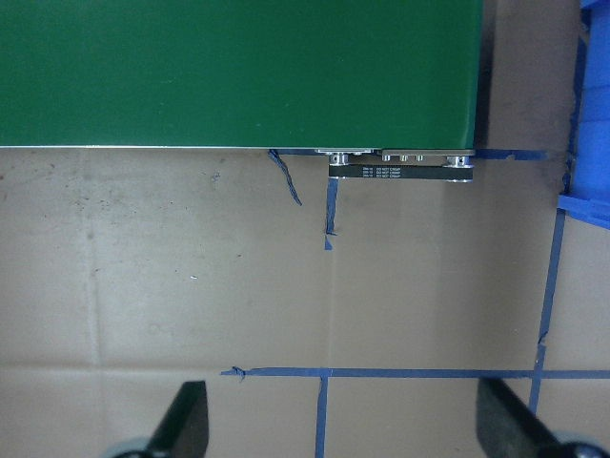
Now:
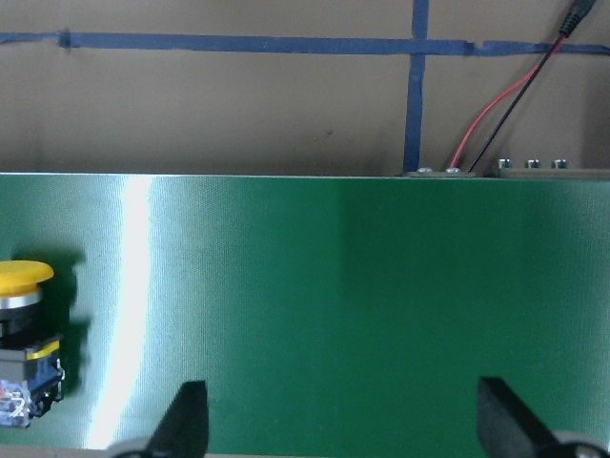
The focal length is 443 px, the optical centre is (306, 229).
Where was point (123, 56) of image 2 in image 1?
out of view
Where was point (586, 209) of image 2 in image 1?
out of view
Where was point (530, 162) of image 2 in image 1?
out of view
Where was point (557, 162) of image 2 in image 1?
out of view
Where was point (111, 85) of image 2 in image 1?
out of view
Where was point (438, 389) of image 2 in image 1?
[351, 103]
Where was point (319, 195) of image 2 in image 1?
out of view
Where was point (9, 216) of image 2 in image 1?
out of view
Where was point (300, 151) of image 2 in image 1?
out of view
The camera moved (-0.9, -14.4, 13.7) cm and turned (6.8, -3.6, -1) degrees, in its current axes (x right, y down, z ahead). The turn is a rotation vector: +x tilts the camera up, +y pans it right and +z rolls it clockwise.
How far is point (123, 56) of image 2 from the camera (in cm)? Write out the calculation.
In image 1: out of view, so can't triangulate
Depth by eye ≈ 29.9 cm
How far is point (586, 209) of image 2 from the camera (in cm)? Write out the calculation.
In image 1: out of view, so can't triangulate
Depth by eye ≈ 22.6 cm
